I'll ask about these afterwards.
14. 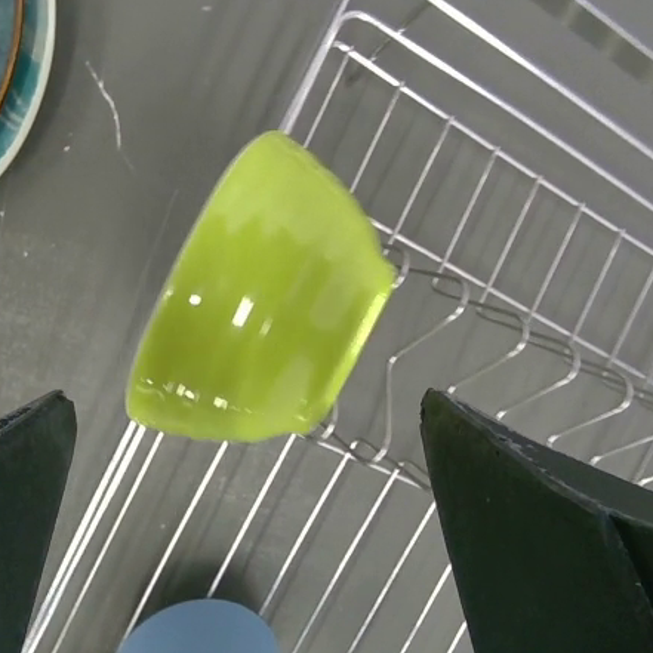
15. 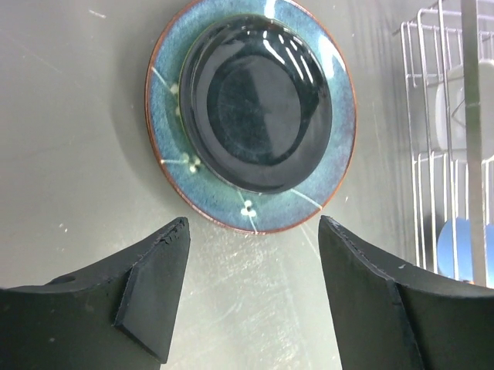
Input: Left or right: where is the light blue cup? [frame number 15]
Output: right
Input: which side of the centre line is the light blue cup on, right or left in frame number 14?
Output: left
